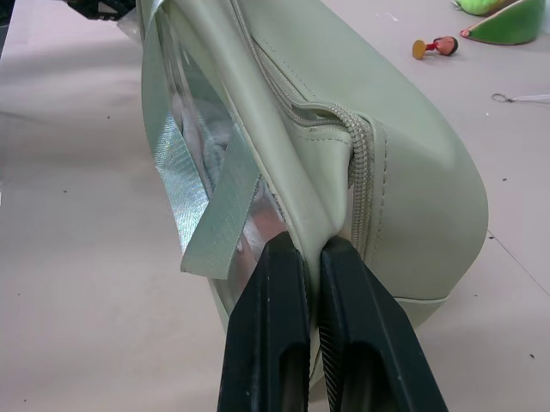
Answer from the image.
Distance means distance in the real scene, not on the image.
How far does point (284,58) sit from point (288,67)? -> 0.5 centimetres
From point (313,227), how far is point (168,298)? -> 16.2 centimetres
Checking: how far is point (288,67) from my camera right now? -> 11.9 centimetres
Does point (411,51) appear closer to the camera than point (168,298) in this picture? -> nope
